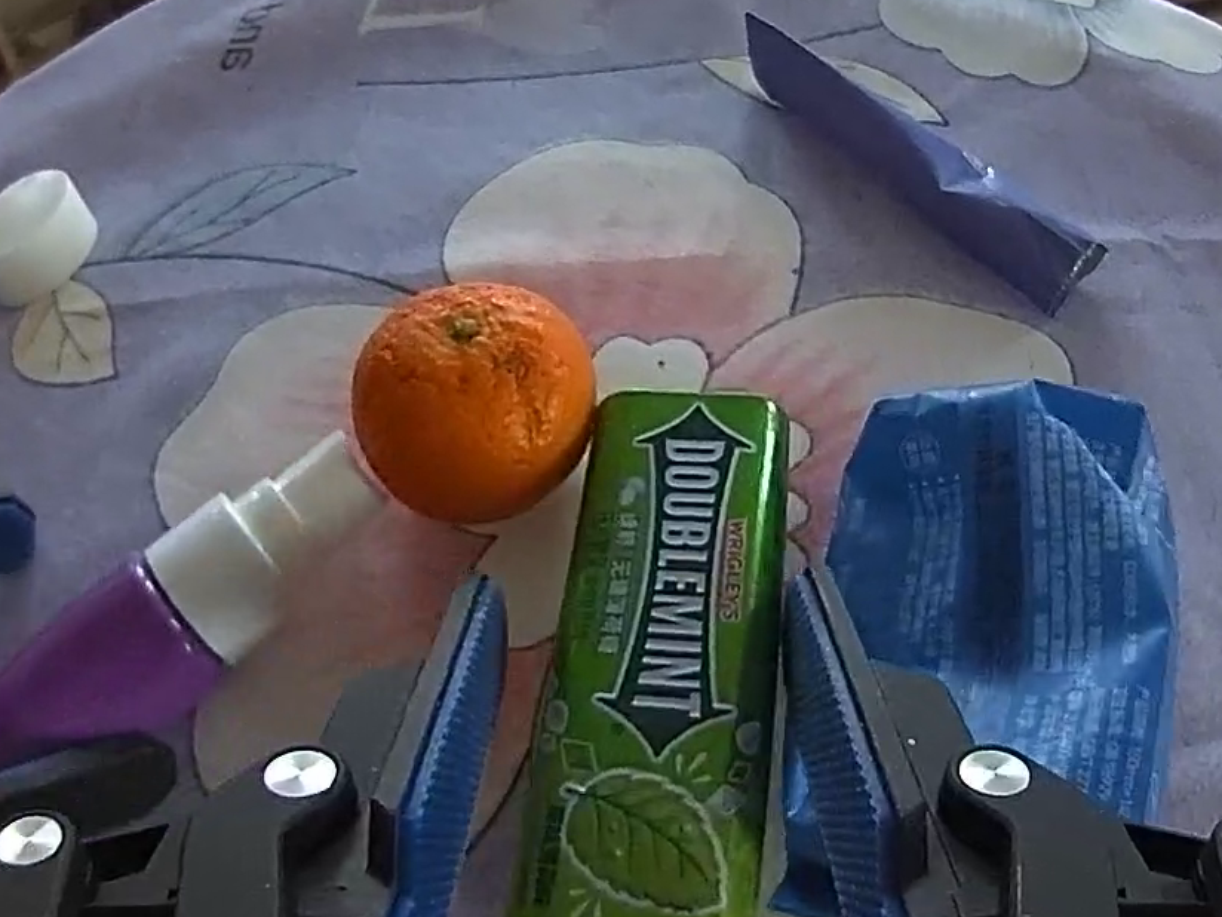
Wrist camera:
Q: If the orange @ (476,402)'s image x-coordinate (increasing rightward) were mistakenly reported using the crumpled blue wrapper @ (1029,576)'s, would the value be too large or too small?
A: too large
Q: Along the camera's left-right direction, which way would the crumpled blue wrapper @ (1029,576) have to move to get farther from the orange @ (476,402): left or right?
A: right
